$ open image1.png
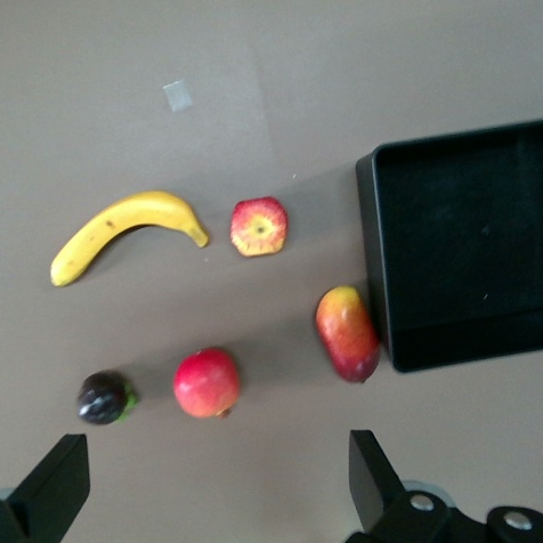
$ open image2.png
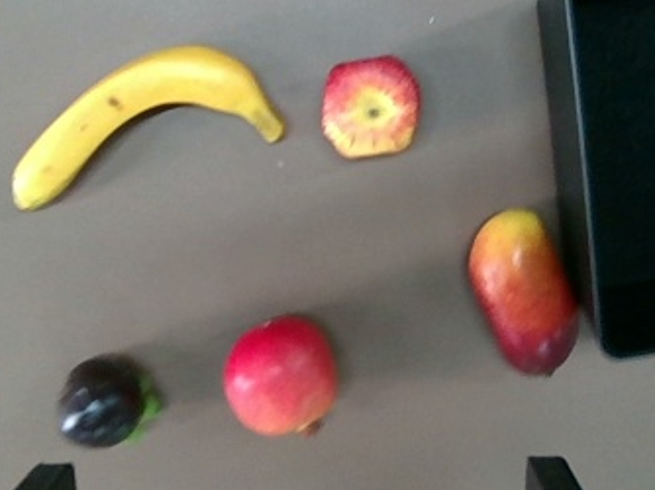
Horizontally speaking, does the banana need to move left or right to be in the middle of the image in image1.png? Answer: right
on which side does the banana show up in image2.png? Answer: left
